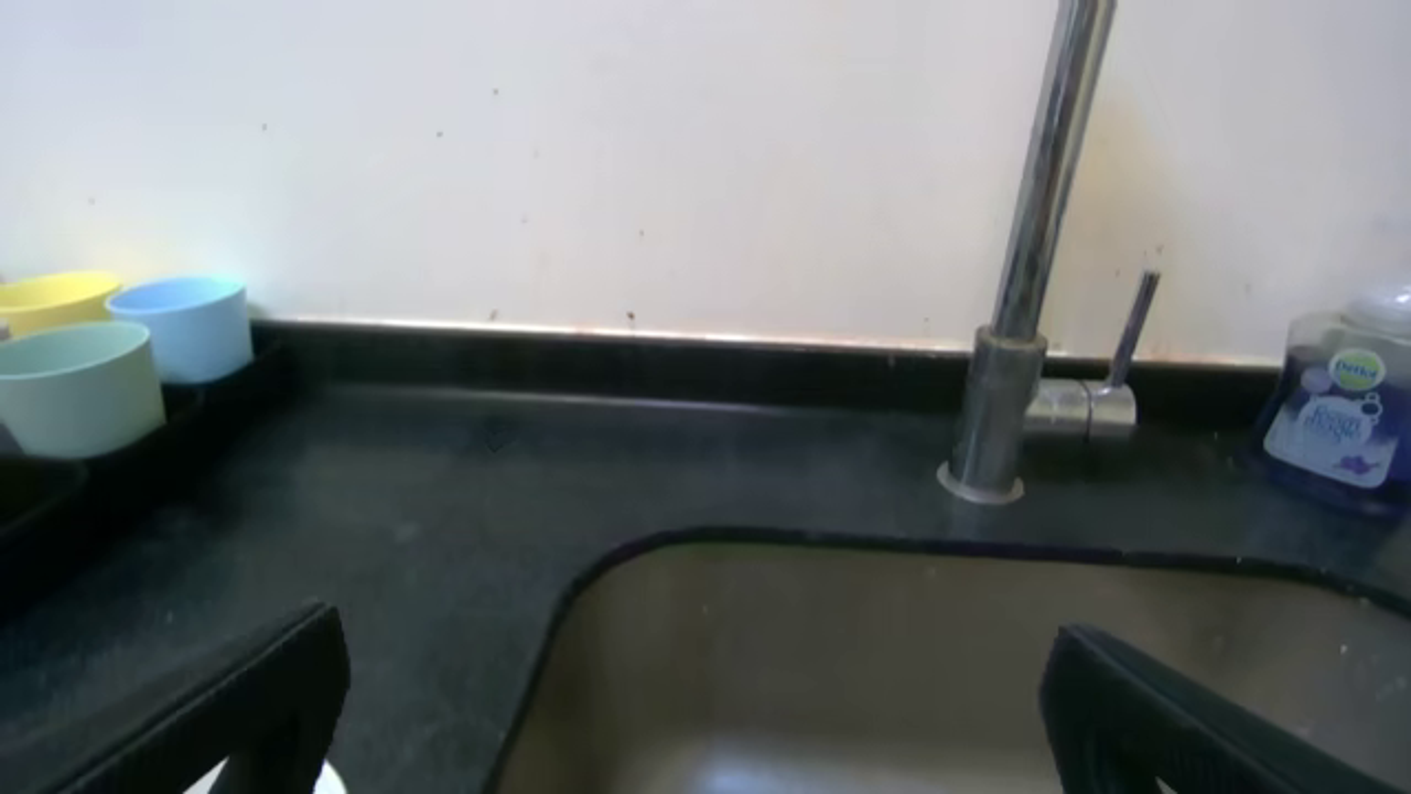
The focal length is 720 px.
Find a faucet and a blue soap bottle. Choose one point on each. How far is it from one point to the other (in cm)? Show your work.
Faucet: pixel (1017, 404), depth ≈ 38.2 cm
Blue soap bottle: pixel (1334, 422), depth ≈ 39.2 cm
Offset across the image ≈ 17.9 cm
Depth offset = 39.2 − 38.2 = 1.0 cm
Straight-line distance = √(offset across the image² + depth offset²) = √(17.9² + 1.0²) = 17.9 cm
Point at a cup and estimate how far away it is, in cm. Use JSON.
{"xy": [192, 316], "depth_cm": 43.6}
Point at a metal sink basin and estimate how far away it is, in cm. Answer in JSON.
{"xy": [766, 669], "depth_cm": 30.5}
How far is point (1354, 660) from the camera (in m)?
0.311
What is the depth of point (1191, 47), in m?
0.400
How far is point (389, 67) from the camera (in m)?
0.441
